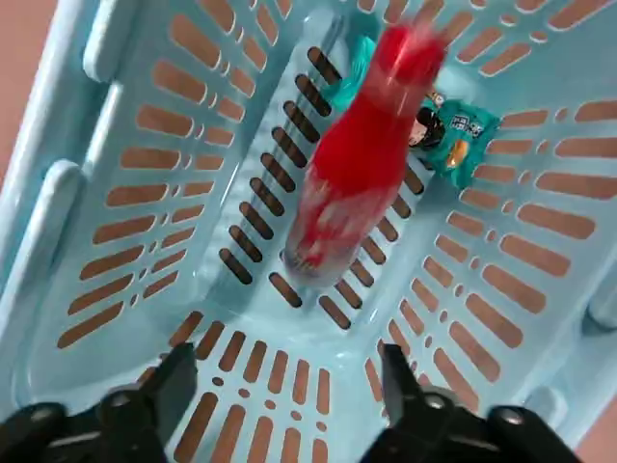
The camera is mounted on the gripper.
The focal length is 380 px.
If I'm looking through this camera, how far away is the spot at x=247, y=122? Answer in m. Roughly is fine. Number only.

0.28

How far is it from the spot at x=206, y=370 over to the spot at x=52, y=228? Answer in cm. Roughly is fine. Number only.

15

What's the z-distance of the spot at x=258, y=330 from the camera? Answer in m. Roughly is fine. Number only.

0.32

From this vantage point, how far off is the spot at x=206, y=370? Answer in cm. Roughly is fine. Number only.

25

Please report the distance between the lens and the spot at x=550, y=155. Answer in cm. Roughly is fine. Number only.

20

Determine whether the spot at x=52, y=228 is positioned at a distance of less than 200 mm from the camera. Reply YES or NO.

YES

